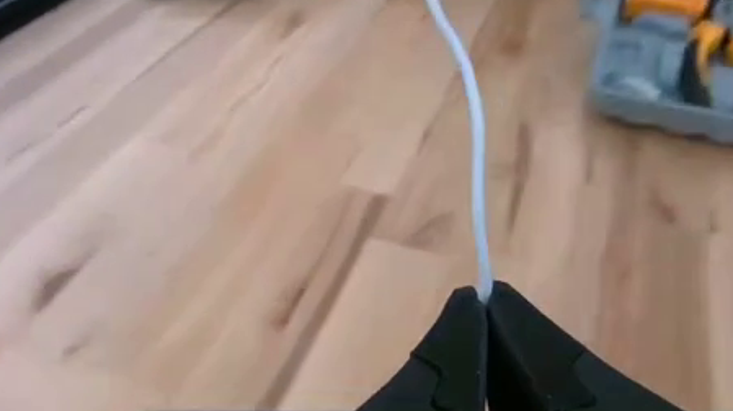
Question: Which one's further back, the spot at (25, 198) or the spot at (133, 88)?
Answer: The spot at (133, 88) is more distant.

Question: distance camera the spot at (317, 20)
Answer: About 458 mm from the camera.

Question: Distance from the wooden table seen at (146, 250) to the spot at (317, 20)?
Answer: Somewhere around 255 mm.

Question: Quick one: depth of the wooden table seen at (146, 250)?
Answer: Its depth is about 294 mm.

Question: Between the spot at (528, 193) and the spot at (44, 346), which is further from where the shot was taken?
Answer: the spot at (528, 193)

